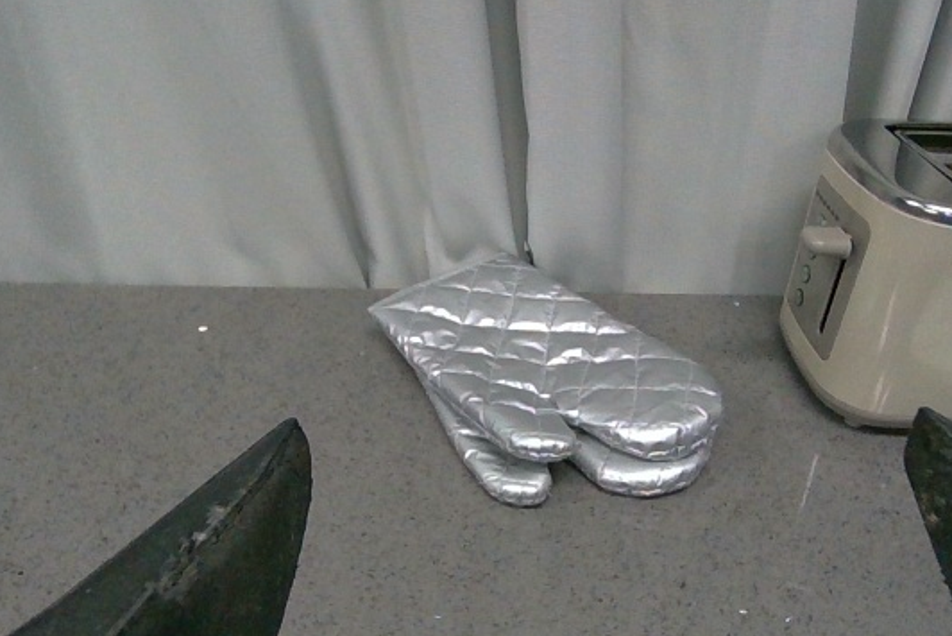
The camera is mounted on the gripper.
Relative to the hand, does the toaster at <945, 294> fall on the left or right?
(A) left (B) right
B
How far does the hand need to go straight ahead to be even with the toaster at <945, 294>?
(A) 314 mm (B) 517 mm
A
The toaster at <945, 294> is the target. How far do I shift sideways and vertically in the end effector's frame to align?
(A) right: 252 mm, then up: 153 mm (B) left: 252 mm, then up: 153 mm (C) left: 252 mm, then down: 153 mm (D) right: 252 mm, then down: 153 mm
D
